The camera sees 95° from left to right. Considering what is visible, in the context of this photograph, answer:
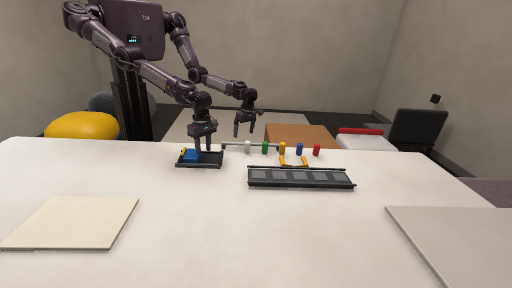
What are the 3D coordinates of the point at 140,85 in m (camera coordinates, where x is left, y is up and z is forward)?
(0.688, 0.348, 1.397)

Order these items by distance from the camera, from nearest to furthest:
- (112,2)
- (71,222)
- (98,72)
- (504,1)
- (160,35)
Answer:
1. (71,222)
2. (112,2)
3. (160,35)
4. (504,1)
5. (98,72)

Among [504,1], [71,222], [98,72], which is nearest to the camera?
[71,222]

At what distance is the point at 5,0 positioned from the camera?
7.251 feet

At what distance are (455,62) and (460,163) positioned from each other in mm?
1116

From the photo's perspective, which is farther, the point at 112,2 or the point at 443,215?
the point at 112,2

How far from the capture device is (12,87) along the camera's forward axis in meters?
2.31

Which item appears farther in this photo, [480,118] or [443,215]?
[480,118]

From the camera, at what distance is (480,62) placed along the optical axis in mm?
2328

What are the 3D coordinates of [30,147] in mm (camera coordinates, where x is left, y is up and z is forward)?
(953, -15, 991)

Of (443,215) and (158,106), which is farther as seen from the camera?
(158,106)

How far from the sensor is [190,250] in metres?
0.60

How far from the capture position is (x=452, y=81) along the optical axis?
262.8cm

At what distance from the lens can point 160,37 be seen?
1.21 metres

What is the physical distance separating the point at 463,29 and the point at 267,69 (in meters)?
2.38

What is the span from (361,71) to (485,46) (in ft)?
5.40

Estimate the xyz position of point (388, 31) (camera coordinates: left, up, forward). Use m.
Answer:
(-2.019, 1.714, 3.576)

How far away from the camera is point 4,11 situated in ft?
7.23

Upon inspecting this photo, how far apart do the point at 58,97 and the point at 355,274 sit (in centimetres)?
366.6

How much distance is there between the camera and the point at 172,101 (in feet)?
12.81

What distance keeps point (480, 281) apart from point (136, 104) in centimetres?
162.9

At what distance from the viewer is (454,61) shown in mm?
2613

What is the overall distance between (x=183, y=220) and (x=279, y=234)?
0.28m
